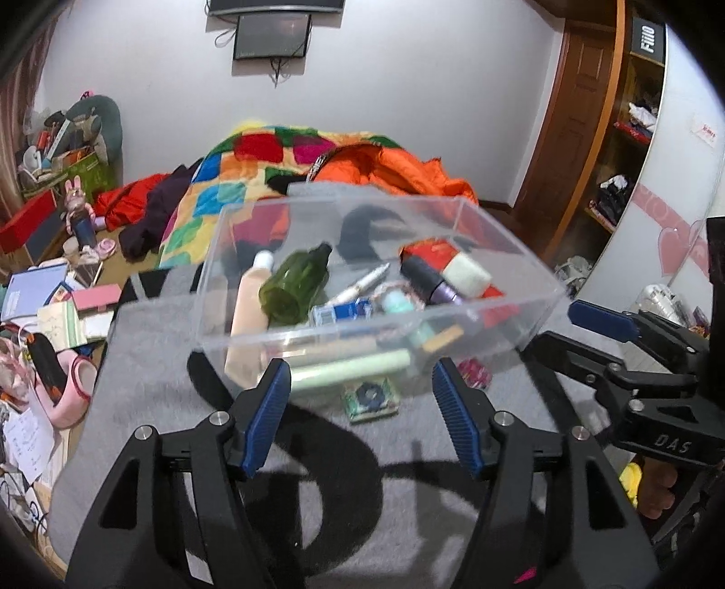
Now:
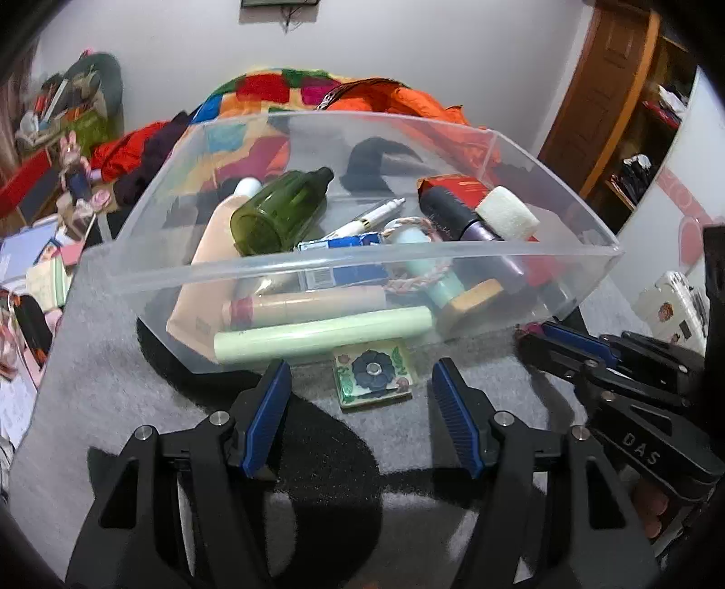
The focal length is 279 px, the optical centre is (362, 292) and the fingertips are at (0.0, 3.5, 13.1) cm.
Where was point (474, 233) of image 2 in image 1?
[441, 292]
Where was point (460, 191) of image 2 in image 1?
[431, 257]
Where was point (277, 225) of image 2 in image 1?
[295, 295]
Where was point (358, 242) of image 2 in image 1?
[355, 307]
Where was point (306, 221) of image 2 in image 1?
[316, 289]
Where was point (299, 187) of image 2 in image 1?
[306, 263]
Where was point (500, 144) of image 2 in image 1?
[466, 211]
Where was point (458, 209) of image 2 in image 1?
[429, 274]
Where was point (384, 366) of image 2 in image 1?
[377, 392]
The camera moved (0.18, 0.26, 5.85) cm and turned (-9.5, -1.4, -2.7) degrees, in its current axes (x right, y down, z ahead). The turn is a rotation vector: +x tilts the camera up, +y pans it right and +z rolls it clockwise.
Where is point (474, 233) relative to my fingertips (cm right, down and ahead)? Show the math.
Same point in image 1: (441, 292)
Lens distortion: too large to triangulate
Depth by eye ≈ 15.9 cm
Right of the camera ≈ 6.9 cm
Down from the camera ≈ -3.6 cm
Offset = (right, down, depth) − fingertips = (6.9, -3.6, 15.9) − (0.0, 3.5, 13.1) = (6.9, -7.1, 2.8) cm
Between the fingers? no
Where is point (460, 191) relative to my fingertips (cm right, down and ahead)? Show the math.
Same point in image 1: (431, 257)
Lens distortion: too large to triangulate
Depth by eye ≈ 20.4 cm
Right of the camera ≈ 7.8 cm
Down from the camera ≈ -8.1 cm
Offset = (right, down, depth) − fingertips = (7.8, -8.1, 20.4) − (0.0, 3.5, 13.1) = (7.8, -11.6, 7.3) cm
Between the fingers? no
